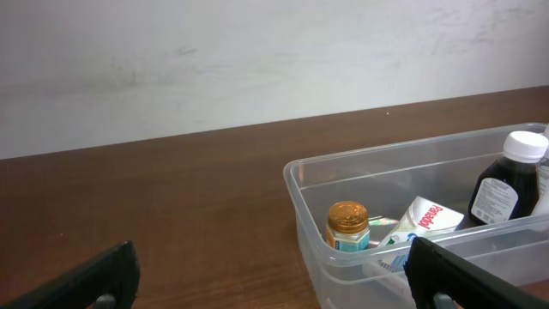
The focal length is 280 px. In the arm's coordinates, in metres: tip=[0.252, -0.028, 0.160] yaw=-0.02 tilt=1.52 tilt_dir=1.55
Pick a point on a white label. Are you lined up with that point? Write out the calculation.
White label: pixel (496, 198)
Spot straight below the gripper: below the image
Offset right in the image ≈ 0.231 m
Offset up in the image ≈ 0.171 m
Image right, in the arm's axes = (cos(yaw), sin(yaw)) = (cos(-0.02), sin(-0.02)) = (1.000, -0.020)
Image up, in the arm's axes = (-sin(yaw), cos(yaw)) = (0.020, 1.000)
Move = offset right · image right + offset up · image up = 0.231 · (1.000, -0.020) + 0.171 · (0.020, 1.000) = (0.234, 0.166) m
Goal = tip + move = (0.252, -0.028) + (0.234, 0.166) = (0.486, 0.138) m
Distance to move = √(0.234² + 0.166²) = 0.287 m
Lined up (within 0.02 m)? 0.287 ≥ 0.02, so no
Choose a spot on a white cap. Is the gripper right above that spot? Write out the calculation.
White cap: pixel (525, 146)
Spot straight below the gripper: below the image
Offset right in the image ≈ 0.236 m
Offset up in the image ≈ 0.168 m
Image right, in the arm's axes = (cos(yaw), sin(yaw)) = (cos(-0.02), sin(-0.02)) = (1.000, -0.020)
Image up, in the arm's axes = (-sin(yaw), cos(yaw)) = (0.020, 1.000)
Move = offset right · image right + offset up · image up = 0.236 · (1.000, -0.020) + 0.168 · (0.020, 1.000) = (0.239, 0.163) m
Goal = tip + move = (0.252, -0.028) + (0.239, 0.163) = (0.491, 0.135) m
Distance to move = √(0.239² + 0.163²) = 0.289 m
Lined up (within 0.02 m)? 0.289 ≥ 0.02, so no
